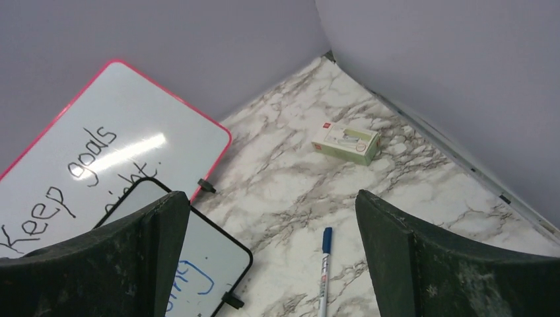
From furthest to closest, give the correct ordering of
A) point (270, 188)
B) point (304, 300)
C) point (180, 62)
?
point (180, 62), point (270, 188), point (304, 300)

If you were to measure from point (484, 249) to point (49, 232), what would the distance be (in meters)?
0.635

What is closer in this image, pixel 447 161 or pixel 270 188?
pixel 447 161

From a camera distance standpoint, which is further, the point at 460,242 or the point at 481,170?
the point at 481,170

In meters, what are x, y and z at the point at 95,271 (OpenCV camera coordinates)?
(-0.049, 0.030, 0.076)

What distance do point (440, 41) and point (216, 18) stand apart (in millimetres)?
448

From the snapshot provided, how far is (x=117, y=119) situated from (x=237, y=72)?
0.292 meters

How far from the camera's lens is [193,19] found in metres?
0.599

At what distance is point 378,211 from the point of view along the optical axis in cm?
11.4

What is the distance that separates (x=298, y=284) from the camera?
0.422 metres

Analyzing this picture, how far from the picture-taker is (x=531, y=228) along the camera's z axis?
1.138 feet

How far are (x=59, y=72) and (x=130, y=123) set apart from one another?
176 millimetres

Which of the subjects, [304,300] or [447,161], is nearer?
[304,300]

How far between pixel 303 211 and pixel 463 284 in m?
0.437

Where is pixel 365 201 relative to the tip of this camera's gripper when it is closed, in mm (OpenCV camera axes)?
(44, 0, -17)

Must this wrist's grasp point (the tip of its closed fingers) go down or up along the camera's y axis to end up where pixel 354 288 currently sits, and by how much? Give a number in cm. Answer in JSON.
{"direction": "down", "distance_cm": 15.5}

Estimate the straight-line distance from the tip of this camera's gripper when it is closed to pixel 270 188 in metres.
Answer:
0.405

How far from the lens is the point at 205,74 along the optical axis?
68.1cm

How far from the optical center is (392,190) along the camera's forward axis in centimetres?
44.8

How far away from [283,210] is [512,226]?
0.324 meters

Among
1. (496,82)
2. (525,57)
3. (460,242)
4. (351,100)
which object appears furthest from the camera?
(351,100)

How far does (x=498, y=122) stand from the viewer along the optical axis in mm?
361

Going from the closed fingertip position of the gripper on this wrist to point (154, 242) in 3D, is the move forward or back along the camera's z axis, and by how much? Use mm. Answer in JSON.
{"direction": "back", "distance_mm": 40}

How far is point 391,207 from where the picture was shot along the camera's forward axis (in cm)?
11.5

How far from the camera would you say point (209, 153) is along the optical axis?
0.604 metres

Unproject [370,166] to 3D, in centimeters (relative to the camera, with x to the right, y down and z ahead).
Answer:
(15.1, 1.1, 49.0)

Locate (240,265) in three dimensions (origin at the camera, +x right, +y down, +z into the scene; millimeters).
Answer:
(-62, 159, 433)
